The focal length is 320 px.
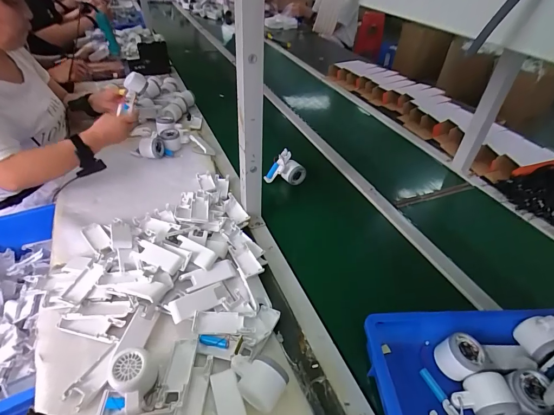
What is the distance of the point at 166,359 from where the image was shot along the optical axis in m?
0.51

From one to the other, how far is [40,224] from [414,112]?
1.30 m

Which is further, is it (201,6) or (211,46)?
(201,6)

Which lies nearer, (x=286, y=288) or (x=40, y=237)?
(x=286, y=288)

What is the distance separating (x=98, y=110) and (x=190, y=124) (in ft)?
0.94

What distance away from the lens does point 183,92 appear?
1.21 m

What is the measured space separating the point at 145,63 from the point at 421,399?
153.5cm

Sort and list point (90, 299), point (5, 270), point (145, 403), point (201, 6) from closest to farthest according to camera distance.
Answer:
1. point (145, 403)
2. point (90, 299)
3. point (5, 270)
4. point (201, 6)

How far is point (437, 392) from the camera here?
493 mm

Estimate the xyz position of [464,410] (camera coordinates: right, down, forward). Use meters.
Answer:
(0.281, 0.304, 0.483)

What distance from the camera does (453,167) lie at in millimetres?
1027

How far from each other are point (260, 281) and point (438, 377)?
0.33m

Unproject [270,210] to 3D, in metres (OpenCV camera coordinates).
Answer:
(-0.019, 0.009, 1.007)

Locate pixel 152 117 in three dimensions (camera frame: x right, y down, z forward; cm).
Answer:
(-42.7, -31.0, 111.1)

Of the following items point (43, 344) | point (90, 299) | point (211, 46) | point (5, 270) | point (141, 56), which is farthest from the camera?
point (211, 46)

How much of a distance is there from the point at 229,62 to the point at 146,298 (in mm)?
1475

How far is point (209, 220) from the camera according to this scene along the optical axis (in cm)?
71.2

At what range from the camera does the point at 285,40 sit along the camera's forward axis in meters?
2.03

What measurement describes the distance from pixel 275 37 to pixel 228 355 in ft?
6.55

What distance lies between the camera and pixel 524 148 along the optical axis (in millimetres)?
1052

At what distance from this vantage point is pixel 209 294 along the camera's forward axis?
584mm

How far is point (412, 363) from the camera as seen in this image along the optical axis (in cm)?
52.4
